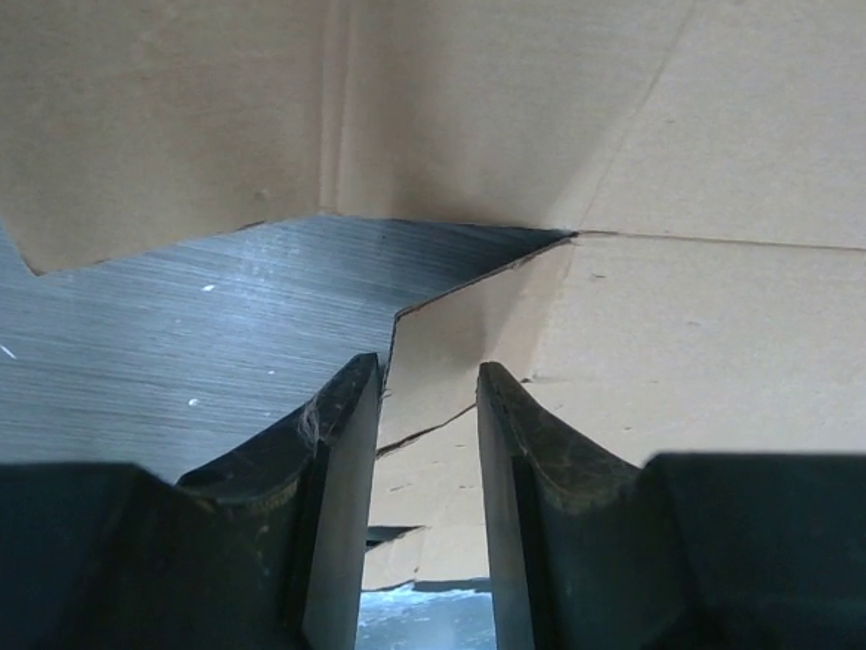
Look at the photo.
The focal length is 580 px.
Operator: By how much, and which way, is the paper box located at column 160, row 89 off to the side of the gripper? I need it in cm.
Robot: Left: 4.7 cm
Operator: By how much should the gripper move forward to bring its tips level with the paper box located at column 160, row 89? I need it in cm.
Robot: 1.4 cm
